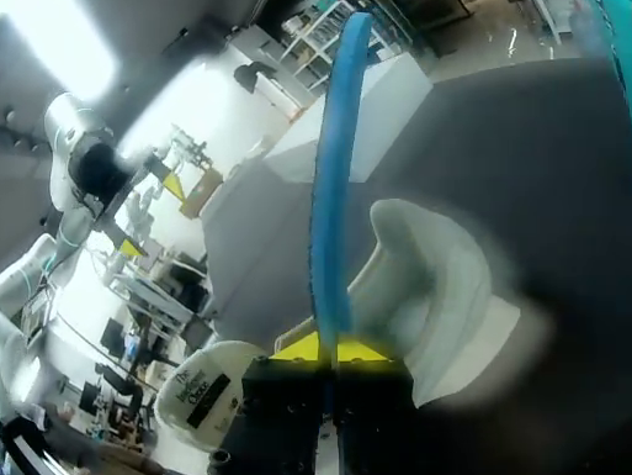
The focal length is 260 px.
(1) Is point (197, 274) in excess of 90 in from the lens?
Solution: yes
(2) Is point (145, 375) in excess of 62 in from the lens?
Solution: yes
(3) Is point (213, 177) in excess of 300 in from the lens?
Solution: no
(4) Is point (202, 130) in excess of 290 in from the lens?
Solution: no
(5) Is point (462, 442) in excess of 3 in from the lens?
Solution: yes
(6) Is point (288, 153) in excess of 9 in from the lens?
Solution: yes
